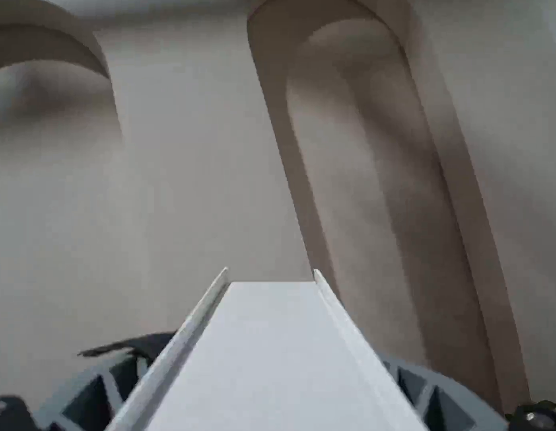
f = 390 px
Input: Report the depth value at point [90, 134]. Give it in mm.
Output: 1363mm
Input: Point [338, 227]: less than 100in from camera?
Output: Yep
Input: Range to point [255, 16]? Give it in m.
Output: 1.616m
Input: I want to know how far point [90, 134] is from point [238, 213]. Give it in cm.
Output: 62.7cm
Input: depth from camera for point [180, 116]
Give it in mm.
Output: 1271mm
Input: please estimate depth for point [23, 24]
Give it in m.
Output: 1.350m
